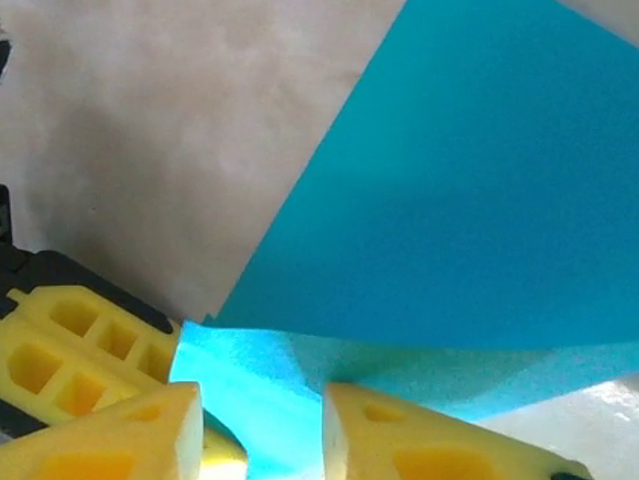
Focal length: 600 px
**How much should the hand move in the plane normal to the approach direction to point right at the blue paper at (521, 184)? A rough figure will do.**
Right: 4 cm / up: 3 cm

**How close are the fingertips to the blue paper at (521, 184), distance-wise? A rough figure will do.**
Roughly 6 cm

